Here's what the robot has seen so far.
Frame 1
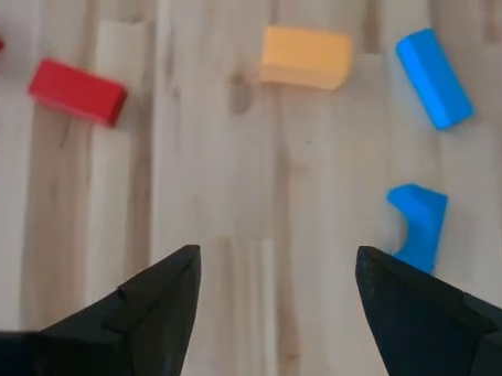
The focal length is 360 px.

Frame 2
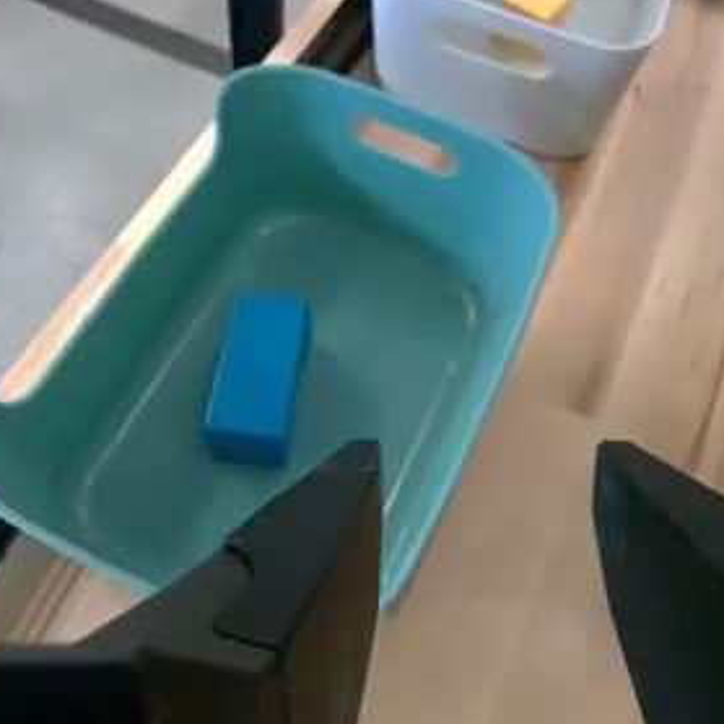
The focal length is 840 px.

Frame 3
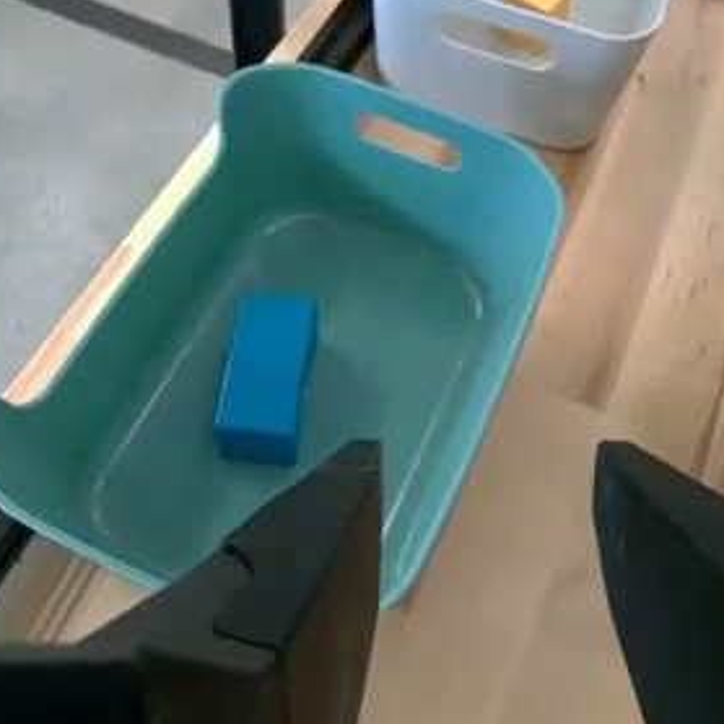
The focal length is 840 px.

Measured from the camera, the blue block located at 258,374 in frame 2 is 31.3 cm away.
